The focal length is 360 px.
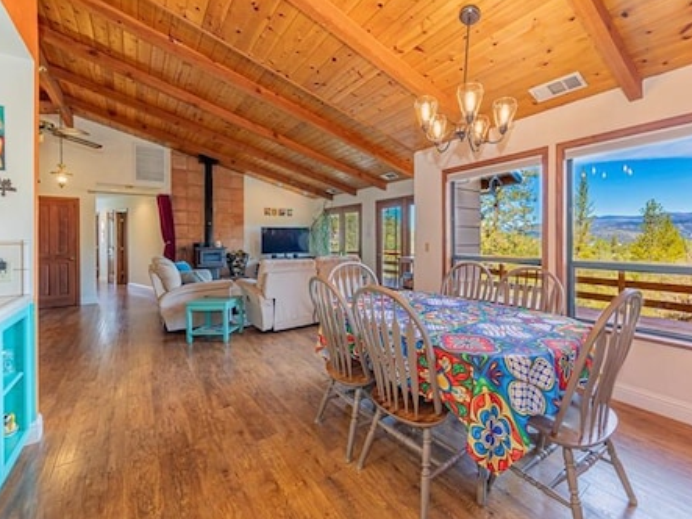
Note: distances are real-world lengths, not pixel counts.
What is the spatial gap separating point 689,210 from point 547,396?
2201mm

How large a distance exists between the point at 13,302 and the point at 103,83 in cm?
479

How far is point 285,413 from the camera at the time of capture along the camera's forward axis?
105 inches

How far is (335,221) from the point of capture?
8.81m

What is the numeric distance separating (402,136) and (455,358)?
3401 millimetres

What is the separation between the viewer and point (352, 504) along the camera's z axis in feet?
5.64

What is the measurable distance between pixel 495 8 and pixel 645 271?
7.33 feet

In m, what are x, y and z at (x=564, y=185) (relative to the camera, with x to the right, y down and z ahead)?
(1.93, -0.65, 2.84)

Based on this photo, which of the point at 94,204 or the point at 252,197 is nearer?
the point at 94,204

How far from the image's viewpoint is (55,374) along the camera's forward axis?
3.65 metres

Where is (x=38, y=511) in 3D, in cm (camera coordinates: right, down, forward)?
(-133, 111, 187)

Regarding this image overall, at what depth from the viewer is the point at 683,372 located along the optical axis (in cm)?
211

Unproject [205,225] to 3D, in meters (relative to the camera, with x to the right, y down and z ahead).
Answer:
(-2.94, -0.77, 8.38)

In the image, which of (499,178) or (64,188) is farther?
(64,188)

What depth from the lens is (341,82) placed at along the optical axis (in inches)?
136

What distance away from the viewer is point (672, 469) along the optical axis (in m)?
1.68

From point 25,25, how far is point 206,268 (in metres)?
6.10

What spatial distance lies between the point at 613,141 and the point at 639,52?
0.62 metres

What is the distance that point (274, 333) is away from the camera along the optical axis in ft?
15.8

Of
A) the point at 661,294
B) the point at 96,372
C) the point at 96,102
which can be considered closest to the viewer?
the point at 661,294

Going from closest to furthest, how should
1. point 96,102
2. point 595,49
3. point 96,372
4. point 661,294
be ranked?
point 595,49, point 661,294, point 96,372, point 96,102

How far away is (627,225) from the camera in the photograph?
2648 mm

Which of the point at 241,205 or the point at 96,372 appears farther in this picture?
the point at 241,205
